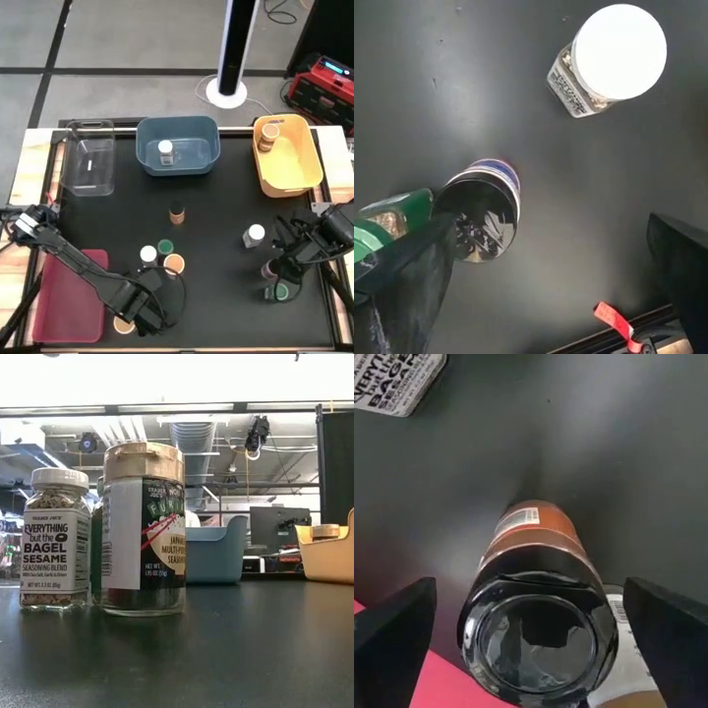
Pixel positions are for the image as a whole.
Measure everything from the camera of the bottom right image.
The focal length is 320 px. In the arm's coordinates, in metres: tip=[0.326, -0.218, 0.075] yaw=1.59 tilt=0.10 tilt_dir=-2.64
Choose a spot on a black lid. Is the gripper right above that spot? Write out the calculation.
Black lid: pixel (539, 639)
Where the gripper would land: (531, 589)
Gap right in the image ≈ 0.001 m
Gap up in the image ≈ -0.002 m
Image right, in the arm's axes = (cos(yaw), sin(yaw)) = (cos(1.59), sin(1.59)) = (-0.019, 1.000)
Image up, in the arm's axes = (-sin(yaw), cos(yaw)) = (-1.000, -0.019)
Move = gap right × image right + gap up × image up = 0.001 × (-0.019, 1.000) + (-0.002) × (-1.000, -0.019) = (0.002, 0.001) m
Goal = tip + move = (0.326, -0.218) + (0.002, 0.001) = (0.328, -0.217) m
Length of the move = √(0.002² + 0.001²) = 0.002 m
Lined up (within 0.02 m)? 0.002 < 0.02, so yes
